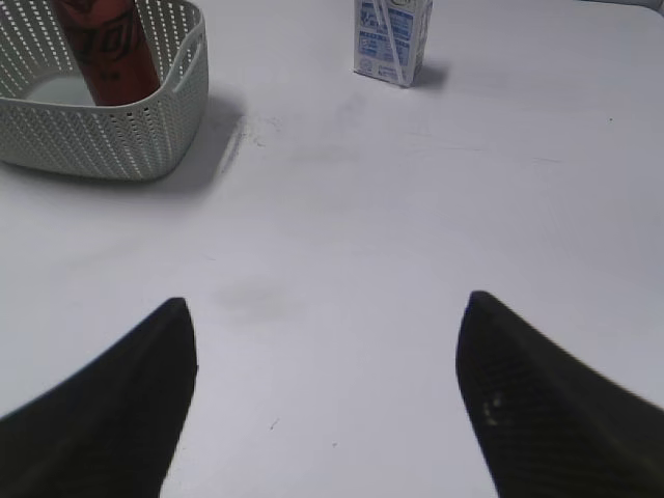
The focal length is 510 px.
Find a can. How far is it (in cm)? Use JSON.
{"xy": [105, 47], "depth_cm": 35.6}
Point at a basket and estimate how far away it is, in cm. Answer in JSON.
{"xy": [115, 129], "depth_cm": 35.1}
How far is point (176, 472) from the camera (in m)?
0.28
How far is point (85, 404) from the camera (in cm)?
7.6
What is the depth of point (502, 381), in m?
0.10
